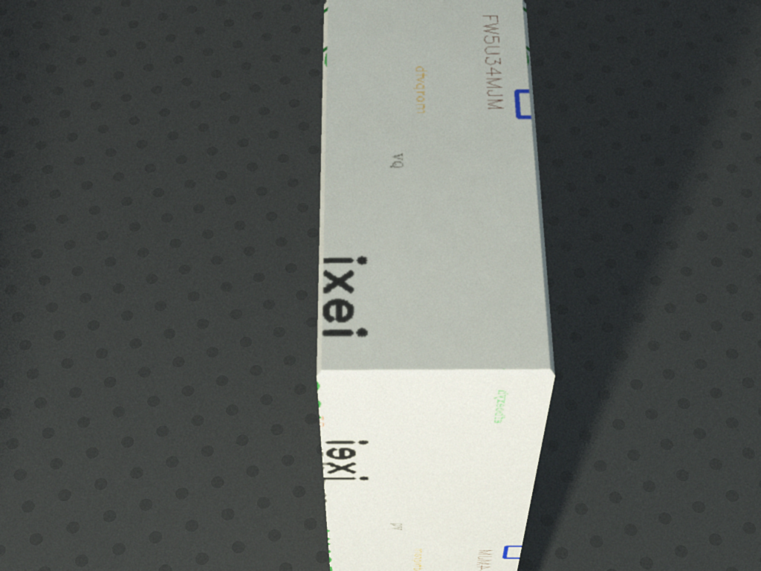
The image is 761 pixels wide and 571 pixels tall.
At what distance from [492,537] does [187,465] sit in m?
0.143

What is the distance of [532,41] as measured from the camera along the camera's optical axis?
0.527 metres

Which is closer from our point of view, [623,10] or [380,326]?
[380,326]

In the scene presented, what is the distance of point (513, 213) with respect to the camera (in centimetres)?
28.0

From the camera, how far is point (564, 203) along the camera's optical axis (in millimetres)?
489

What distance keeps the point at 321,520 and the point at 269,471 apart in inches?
0.86

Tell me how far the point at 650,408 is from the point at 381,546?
15.0 centimetres

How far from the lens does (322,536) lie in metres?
0.426

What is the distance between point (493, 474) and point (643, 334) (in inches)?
7.05

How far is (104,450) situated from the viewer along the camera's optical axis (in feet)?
1.445

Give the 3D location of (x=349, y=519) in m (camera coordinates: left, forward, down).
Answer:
(0.006, 0.311, 0.048)

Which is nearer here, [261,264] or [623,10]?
[261,264]

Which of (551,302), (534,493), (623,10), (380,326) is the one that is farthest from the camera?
(623,10)

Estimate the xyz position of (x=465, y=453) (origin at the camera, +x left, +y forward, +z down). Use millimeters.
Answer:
(-16, 286, 32)

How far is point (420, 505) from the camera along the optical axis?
0.306 metres

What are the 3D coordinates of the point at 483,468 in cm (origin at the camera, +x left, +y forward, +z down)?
(-2.0, 29.2, 3.5)

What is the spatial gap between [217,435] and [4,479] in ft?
0.202

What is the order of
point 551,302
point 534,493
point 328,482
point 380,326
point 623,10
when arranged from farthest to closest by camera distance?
1. point 623,10
2. point 551,302
3. point 534,493
4. point 328,482
5. point 380,326

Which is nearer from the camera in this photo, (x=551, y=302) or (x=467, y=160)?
(x=467, y=160)

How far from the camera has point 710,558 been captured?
422 millimetres

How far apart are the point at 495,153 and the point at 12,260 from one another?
0.234m

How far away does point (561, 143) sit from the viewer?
0.502m

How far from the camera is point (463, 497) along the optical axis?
302 mm
